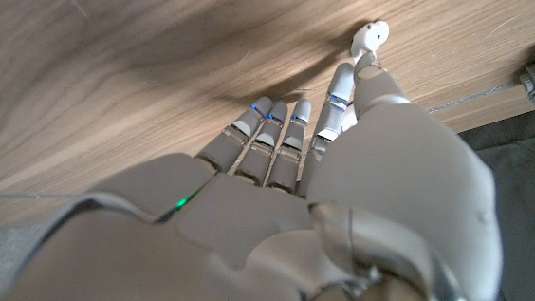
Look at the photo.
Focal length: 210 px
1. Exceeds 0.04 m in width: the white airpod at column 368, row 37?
No.
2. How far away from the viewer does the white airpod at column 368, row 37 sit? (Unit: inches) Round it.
5 in.
